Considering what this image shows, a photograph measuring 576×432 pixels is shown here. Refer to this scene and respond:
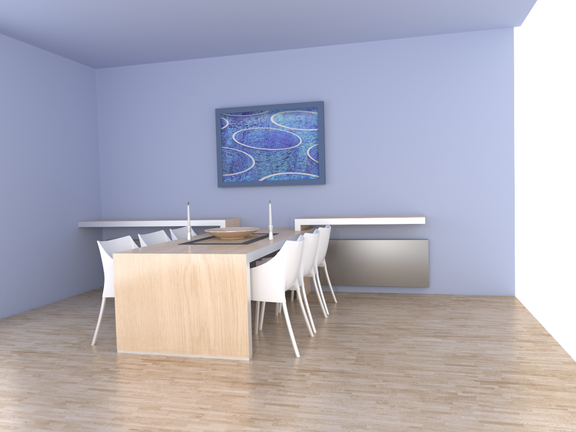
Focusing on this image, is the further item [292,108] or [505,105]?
[292,108]

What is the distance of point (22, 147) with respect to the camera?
4992 millimetres

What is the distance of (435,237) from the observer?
17.2ft

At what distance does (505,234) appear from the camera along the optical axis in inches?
200

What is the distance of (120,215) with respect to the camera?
20.2 ft

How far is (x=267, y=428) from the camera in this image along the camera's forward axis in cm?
237

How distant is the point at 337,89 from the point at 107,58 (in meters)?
2.63

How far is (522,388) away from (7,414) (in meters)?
2.76

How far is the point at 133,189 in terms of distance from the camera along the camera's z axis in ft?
20.0

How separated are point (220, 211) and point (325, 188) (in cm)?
127

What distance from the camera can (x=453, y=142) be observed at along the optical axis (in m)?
5.16

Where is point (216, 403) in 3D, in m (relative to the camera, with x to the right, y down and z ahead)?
(-0.38, 1.00, 2.68)

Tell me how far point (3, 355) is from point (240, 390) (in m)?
1.93

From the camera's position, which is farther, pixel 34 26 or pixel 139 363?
pixel 34 26

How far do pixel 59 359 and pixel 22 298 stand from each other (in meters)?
1.82

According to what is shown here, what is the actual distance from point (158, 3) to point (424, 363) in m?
3.43

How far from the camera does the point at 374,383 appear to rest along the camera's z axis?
114 inches

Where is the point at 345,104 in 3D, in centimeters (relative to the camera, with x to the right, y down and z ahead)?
(62, -121, 541)

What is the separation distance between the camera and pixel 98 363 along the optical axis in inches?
132

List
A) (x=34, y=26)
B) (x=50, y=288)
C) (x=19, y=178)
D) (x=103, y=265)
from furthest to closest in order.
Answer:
(x=50, y=288), (x=19, y=178), (x=34, y=26), (x=103, y=265)

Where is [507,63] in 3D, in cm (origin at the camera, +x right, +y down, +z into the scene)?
(220, -152, 499)

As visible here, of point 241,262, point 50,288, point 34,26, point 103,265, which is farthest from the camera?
point 50,288

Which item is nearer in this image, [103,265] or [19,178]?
[103,265]
